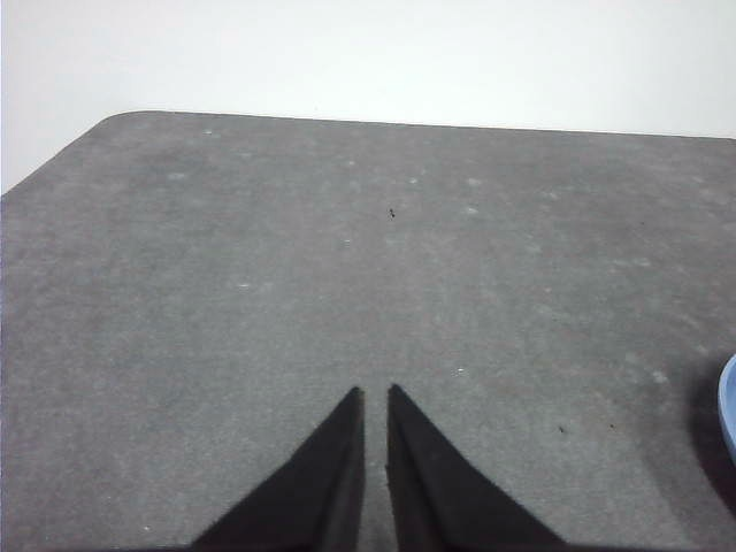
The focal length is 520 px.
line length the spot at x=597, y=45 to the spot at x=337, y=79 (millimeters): 338
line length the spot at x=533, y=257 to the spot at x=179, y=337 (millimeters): 276
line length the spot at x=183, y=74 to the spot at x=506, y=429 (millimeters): 610
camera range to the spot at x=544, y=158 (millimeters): 636
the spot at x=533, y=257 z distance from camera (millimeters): 429
